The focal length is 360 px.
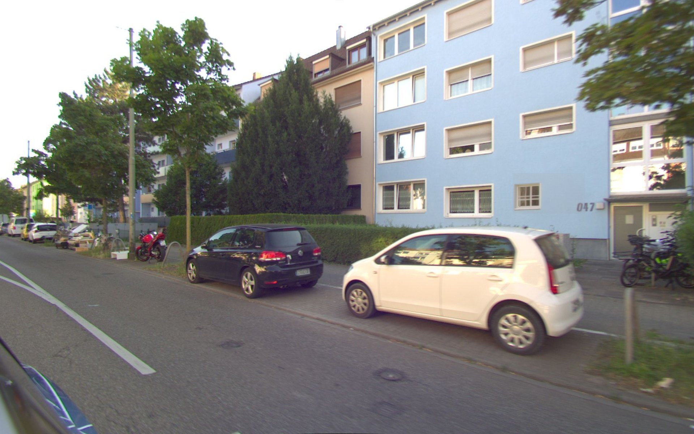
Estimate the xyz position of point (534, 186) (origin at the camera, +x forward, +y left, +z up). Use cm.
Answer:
(1499, -801, 116)

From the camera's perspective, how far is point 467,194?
55.4ft

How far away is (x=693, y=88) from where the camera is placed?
12.7 ft

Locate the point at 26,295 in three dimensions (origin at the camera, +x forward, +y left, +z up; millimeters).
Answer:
(7267, 6349, -1559)

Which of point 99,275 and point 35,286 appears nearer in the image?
point 35,286

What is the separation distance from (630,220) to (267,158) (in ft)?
49.1

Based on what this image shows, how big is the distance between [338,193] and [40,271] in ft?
41.8

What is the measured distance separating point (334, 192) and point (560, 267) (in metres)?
15.3

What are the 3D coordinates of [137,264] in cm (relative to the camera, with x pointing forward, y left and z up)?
(1321, 746, -172)

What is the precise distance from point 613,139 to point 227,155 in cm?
2638

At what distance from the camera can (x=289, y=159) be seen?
1755 centimetres

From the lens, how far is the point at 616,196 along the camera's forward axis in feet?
42.8

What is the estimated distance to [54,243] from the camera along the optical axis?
2484cm

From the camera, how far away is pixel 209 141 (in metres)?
11.1

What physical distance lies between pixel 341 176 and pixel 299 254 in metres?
13.0

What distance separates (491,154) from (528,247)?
1268 centimetres

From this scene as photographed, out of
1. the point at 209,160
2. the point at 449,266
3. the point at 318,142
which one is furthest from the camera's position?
the point at 318,142

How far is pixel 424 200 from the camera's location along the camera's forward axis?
18.5 meters

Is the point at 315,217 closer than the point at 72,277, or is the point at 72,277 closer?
the point at 72,277

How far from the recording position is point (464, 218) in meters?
16.6

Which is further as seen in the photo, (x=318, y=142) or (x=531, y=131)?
(x=318, y=142)

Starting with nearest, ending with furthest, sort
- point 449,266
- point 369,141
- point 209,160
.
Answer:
point 449,266 → point 209,160 → point 369,141

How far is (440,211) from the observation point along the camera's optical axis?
683 inches
